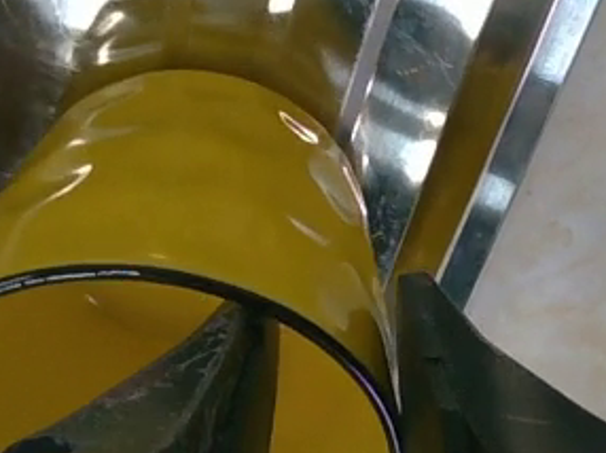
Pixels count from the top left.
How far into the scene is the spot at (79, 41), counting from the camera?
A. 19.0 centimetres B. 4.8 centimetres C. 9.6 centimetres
A. 19.0 centimetres
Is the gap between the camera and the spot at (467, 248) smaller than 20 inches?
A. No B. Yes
B. Yes
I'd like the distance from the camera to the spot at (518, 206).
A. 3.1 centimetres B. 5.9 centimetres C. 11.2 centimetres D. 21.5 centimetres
D. 21.5 centimetres
